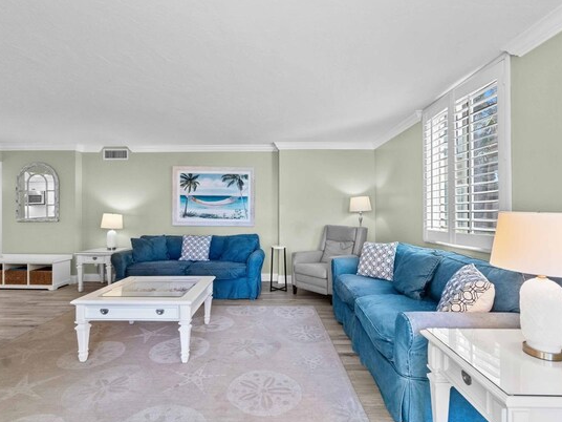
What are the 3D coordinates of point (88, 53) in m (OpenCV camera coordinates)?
(-1.47, -1.20, 2.24)

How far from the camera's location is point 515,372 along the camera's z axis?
111 centimetres

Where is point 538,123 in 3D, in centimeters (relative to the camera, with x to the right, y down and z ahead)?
(167, -57, 191)

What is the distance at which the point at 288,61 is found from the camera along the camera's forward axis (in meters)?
2.34

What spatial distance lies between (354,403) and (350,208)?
125 inches

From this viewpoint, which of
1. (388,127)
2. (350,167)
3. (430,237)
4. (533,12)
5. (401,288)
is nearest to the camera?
(533,12)

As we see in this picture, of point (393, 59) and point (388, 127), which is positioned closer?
point (393, 59)

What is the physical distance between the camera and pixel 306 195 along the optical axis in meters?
5.10

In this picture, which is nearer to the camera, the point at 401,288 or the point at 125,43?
the point at 125,43

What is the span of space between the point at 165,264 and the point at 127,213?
65.1 inches

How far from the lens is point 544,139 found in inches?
73.9

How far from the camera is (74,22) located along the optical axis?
1874 millimetres

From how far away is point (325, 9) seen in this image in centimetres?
174

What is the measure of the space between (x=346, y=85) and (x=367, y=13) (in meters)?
1.02

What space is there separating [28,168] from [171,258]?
125 inches

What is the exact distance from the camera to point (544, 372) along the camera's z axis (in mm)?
1115

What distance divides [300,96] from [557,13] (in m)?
1.92

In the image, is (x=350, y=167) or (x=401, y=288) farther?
(x=350, y=167)

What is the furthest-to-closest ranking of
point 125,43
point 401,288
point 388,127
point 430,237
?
point 388,127 → point 430,237 → point 401,288 → point 125,43

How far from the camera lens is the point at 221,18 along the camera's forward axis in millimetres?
1825

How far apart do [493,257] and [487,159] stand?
131 centimetres

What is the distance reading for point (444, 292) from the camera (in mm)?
2018

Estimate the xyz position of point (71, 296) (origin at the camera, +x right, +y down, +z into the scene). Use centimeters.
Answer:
(-308, 126, 430)
